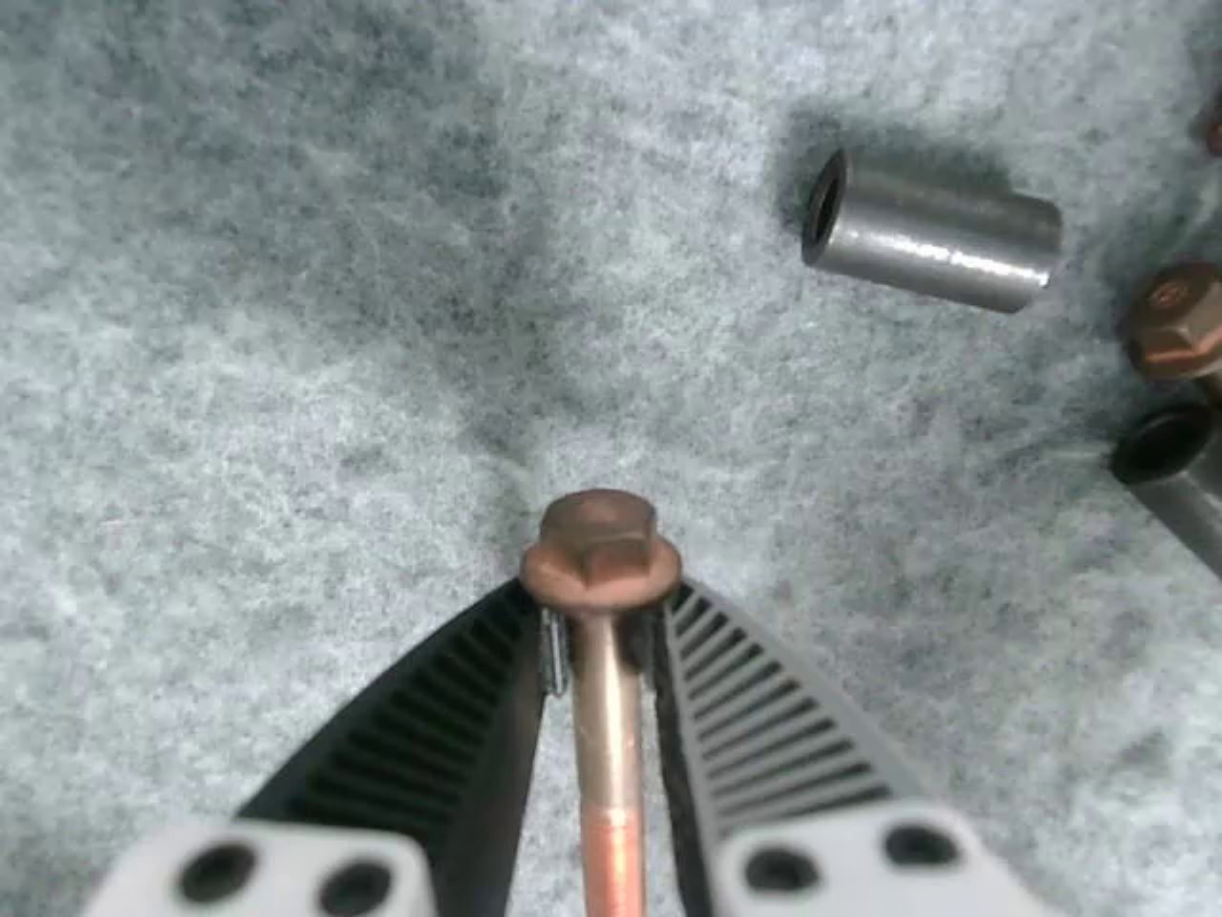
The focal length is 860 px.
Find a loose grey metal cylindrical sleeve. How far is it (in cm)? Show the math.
Pixel: (930, 230)
Endpoints: (809, 202), (1052, 267)
Size in pixels = sqrt((1052 - 809)**2 + (267 - 202)**2) = 252 px
Actual size ~ 3.7 cm
Distance = focal length * actual size / size in pixels = 860 * 3.7 / 252 = 12.6 cm
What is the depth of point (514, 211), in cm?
13.6
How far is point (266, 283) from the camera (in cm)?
13.8
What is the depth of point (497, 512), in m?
0.15
